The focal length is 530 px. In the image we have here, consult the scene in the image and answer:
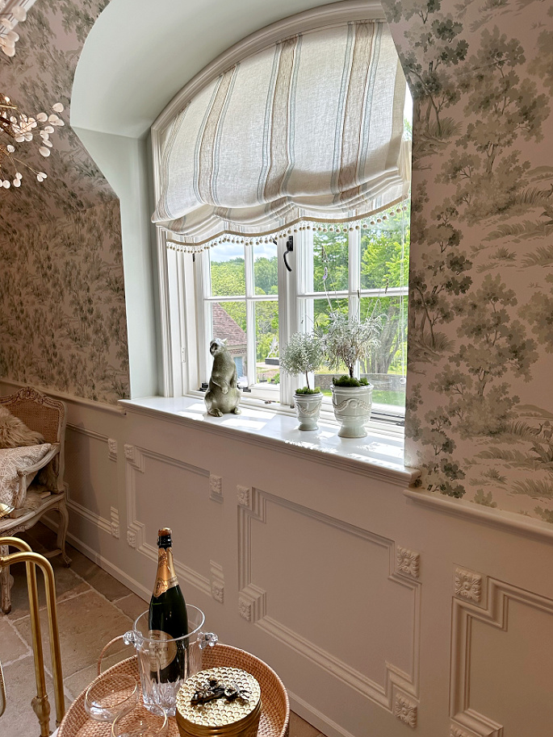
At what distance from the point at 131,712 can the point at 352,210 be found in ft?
5.22

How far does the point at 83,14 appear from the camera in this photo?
2.06 m

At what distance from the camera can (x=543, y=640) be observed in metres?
1.31

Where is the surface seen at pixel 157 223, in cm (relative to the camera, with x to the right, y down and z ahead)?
(-59, -72, 262)

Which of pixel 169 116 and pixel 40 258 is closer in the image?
pixel 169 116

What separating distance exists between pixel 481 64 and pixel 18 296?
3.51 m

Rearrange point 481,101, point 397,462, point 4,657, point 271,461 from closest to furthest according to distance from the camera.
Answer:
1. point 481,101
2. point 397,462
3. point 271,461
4. point 4,657

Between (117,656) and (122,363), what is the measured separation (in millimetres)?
1418

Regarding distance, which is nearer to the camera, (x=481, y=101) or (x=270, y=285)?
(x=481, y=101)

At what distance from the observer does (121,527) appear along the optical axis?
118 inches

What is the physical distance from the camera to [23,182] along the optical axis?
319cm

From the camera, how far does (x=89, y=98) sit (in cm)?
244

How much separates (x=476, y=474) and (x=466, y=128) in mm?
918

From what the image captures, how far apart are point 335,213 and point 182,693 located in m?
1.54

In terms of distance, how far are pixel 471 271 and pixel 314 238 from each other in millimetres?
964

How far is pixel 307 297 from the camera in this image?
229cm

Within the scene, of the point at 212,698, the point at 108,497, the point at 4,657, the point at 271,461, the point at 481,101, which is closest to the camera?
the point at 212,698

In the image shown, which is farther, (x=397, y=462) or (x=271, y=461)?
(x=271, y=461)

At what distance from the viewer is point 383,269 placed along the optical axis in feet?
6.60

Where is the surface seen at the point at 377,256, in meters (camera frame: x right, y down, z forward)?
(0.39, -0.43, 2.03)

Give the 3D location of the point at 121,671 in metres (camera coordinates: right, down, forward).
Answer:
(-0.37, 0.73, 1.27)

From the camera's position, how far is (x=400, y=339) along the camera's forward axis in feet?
6.49

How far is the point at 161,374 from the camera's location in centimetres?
293
